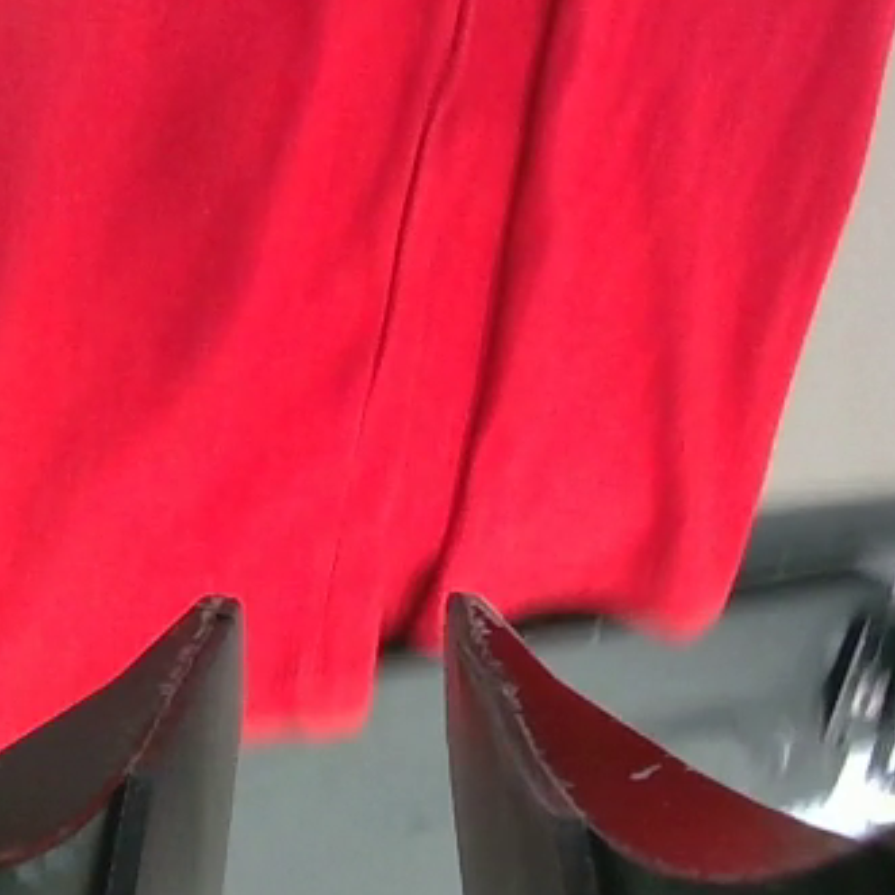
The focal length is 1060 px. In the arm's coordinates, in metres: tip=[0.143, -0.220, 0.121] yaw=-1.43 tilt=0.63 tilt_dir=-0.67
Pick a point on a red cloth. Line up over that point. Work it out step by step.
Red cloth: pixel (393, 179)
Spot straight below the gripper: (123, 390)
Offset right in the image ≈ 0.065 m
Offset up in the image ≈ 0.039 m
Image right, in the arm's axes = (cos(yaw), sin(yaw)) = (cos(-1.43), sin(-1.43)) = (0.140, -0.990)
Image up, in the arm's axes = (-sin(yaw), cos(yaw)) = (0.990, 0.140)
Move = offset right × image right + offset up × image up = 0.065 × (0.140, -0.990) + 0.039 × (0.990, 0.140) = (0.048, -0.059) m
New position = tip + move = (0.143, -0.220) + (0.048, -0.059) = (0.191, -0.279) m
Distance to move = √(0.048² + (-0.059)²) = 0.076 m
Lined up before the move (within 0.02 m)? 0.076 ≥ 0.02, so no
